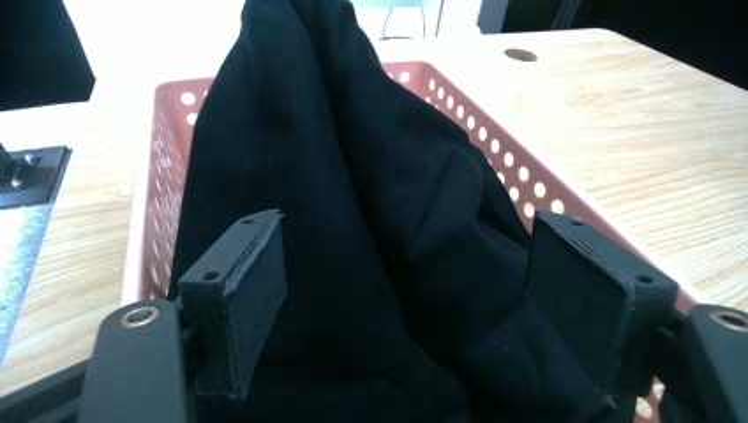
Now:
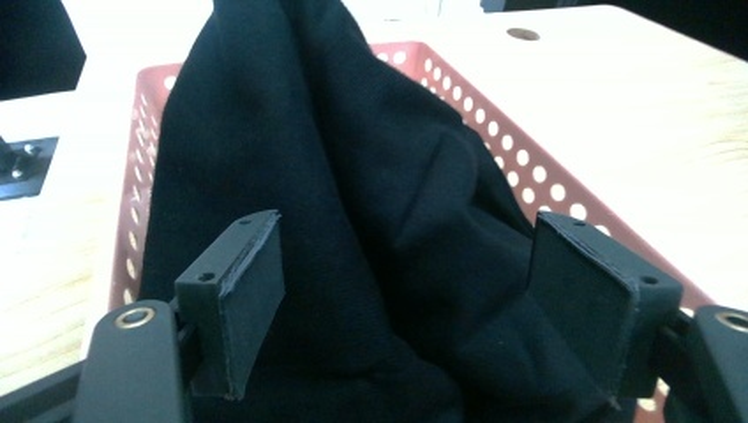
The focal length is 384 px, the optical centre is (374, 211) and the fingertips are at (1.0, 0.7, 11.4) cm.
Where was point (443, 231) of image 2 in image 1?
[454, 242]
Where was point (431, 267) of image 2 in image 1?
[443, 275]
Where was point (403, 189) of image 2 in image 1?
[417, 202]
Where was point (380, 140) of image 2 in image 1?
[396, 156]
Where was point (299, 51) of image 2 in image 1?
[323, 75]
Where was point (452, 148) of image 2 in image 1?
[460, 165]
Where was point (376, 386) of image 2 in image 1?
[393, 387]
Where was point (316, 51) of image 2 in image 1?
[340, 75]
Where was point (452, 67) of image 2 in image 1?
[455, 87]
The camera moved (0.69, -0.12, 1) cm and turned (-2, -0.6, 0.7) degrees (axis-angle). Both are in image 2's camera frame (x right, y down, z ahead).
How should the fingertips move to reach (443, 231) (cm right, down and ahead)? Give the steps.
Same point in image 1: (454, 242)
Lens distortion: small
Without the rotation = (454, 242) rotated by (2, 0.6, -0.7) degrees = (458, 228)
Disparity in x = 458 - 443 = 15 px
Pixels from centre = 458 - 374 = 84 px
Depth = (focal length * move right - pixels from centre * move ahead) / disparity = (384 * 0.69 - 84 * 1) / 15 = (264.96 - 84) / 15 = 180.96 / 15 = 12.1 cm
Right of the camera = (x - centre x) * depth / focal length = (443 - 374) * 12.1 / 384 = 2.2 cm
Down from the camera = (y - centre y) * depth / focal length = (231 - 211) * 12.1 / 384 = 0.6 cm
Offset = (right, down, depth) - fingertips = (2.2, 0.6, 12.1) - (1.0, 0.7, 11.4) = (1.2, -0.1, 0.7) cm
Is that point where the fingertips would close? maybe
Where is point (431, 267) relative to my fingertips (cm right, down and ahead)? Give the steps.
Same point in image 1: (443, 275)
Lens distortion: small
Without the rotation = (443, 275) rotated by (2, 0.6, -0.7) degrees = (447, 261)
Disparity in x = 447 - 431 = 16 px
Pixels from centre = 447 - 374 = 73 px
Depth = (focal length * move right - pixels from centre * move ahead) / disparity = (384 * 0.69 - 73 * 1) / 16 = (264.96 - 73) / 16 = 191.96 / 16 = 12.0 cm
Right of the camera = (x - centre x) * depth / focal length = (431 - 374) * 12.0 / 384 = 1.8 cm
Down from the camera = (y - centre y) * depth / focal length = (267 - 211) * 12.0 / 384 = 1.8 cm
Offset = (right, down, depth) - fingertips = (1.8, 1.8, 12.0) - (1.0, 0.7, 11.4) = (0.8, 1.1, 0.6) cm
Is that point where the fingertips would close? maybe
